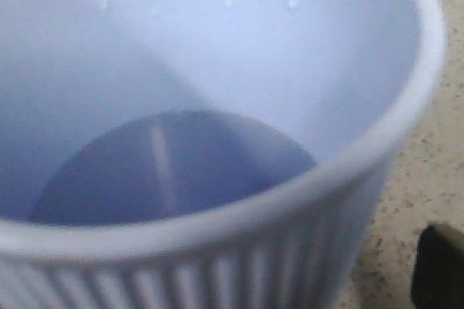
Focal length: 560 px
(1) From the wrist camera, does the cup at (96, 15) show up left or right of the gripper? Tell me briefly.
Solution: Looks like left.
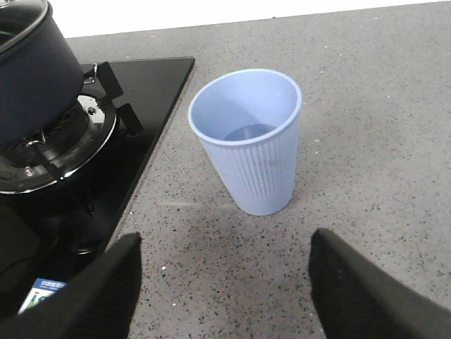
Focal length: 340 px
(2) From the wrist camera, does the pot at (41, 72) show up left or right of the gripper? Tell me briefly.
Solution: Looks like left.
